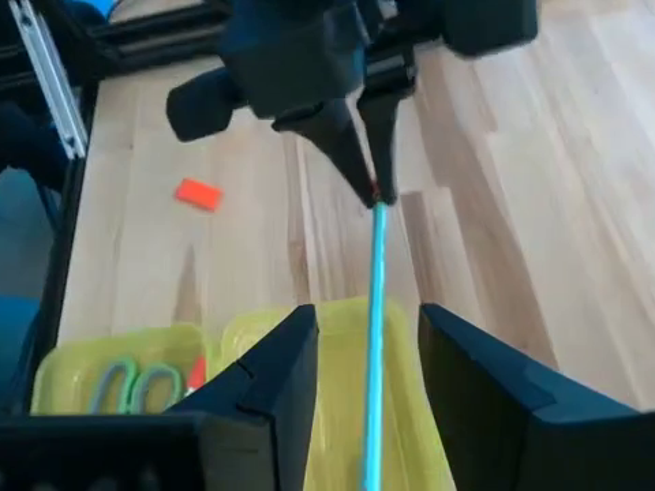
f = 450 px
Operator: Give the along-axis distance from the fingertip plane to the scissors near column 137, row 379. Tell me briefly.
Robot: Around 20.2 cm forward.
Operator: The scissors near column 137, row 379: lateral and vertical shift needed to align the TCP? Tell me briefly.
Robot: Move 17.1 cm left and 17.1 cm down to align with the scissors near column 137, row 379.
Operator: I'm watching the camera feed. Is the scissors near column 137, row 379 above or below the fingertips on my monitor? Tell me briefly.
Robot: The scissors near column 137, row 379 appears below the fingertips in the picture.
